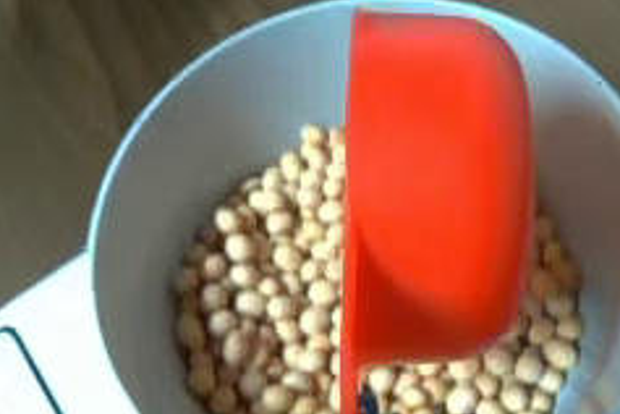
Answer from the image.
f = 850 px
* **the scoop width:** 30 mm
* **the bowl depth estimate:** 184 mm
